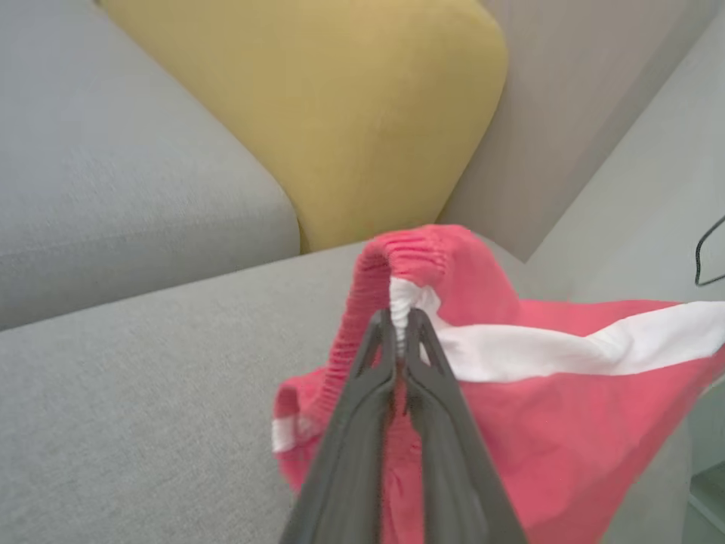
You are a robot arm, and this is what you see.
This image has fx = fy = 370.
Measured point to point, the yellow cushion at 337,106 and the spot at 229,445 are 465 millimeters apart.
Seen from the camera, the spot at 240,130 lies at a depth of 710 millimeters.
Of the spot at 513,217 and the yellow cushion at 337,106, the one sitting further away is the spot at 513,217.
